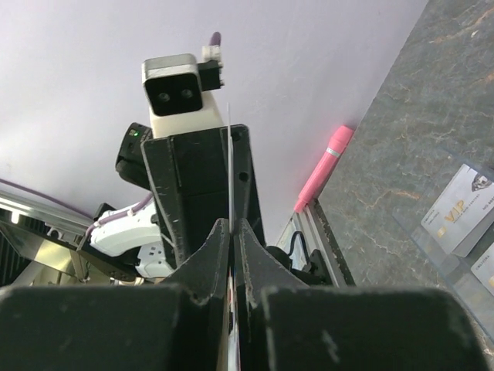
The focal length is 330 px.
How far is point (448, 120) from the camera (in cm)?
44.5
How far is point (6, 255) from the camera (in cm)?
393.4
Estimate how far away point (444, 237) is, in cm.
35.4
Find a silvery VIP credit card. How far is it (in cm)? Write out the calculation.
Location: (468, 200)
Opposite edges: (439, 244), (488, 179)
Size in pixels = sqrt((488 - 439)**2 + (244 - 179)**2) = 81 px
Actual size ~ 8.1 cm
Distance = focal length * actual size / size in pixels = 330 * 8.1 / 81 = 33.0 cm
